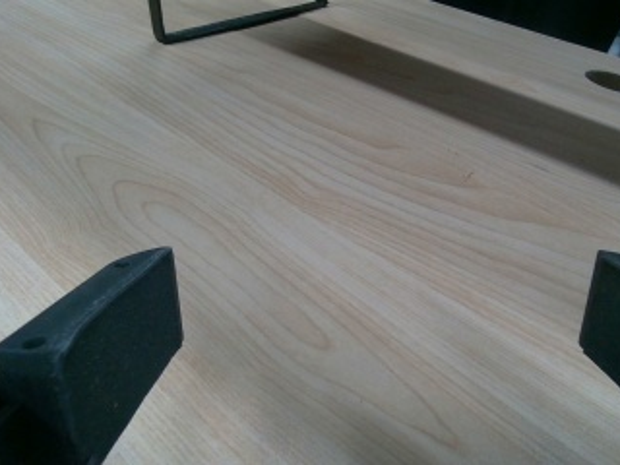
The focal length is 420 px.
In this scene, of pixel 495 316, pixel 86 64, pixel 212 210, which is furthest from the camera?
pixel 86 64

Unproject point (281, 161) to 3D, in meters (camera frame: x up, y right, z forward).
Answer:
(0.050, -0.020, 0.303)

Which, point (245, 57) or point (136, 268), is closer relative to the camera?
point (136, 268)

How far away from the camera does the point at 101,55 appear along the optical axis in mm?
407

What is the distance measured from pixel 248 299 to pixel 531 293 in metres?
0.16

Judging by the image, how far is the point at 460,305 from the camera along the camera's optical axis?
0.720 ft

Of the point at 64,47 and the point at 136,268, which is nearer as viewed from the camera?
the point at 136,268

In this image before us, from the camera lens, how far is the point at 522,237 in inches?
10.22

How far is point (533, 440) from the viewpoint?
0.17 metres

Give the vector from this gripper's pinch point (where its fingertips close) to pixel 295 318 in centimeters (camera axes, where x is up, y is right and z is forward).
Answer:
(-3.4, -2.4, 9.8)

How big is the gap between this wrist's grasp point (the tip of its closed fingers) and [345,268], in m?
0.12

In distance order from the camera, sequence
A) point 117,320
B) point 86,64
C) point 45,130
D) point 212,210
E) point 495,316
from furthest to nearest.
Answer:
point 86,64 > point 45,130 > point 212,210 > point 495,316 > point 117,320

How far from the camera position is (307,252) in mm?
242

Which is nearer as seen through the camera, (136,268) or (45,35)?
(136,268)

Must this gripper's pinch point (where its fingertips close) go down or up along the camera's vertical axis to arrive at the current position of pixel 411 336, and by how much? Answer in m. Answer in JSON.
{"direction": "down", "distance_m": 0.043}

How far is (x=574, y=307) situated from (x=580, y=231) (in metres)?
0.07

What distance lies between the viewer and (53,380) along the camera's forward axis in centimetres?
6.1

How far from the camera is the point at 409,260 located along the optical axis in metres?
0.24

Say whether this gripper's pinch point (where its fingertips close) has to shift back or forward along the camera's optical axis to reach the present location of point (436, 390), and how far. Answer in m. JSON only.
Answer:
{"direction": "forward", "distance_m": 0.074}

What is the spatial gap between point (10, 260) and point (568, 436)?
281 mm

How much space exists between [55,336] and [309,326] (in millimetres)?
151

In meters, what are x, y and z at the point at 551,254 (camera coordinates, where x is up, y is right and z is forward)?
(-0.014, 0.150, 0.249)

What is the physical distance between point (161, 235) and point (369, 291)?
12.2 centimetres

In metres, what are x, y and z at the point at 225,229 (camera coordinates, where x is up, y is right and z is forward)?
(0.002, -0.049, 0.251)

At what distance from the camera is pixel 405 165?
0.31 m

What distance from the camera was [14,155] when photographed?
11.49 inches

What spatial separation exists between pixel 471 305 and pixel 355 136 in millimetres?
169
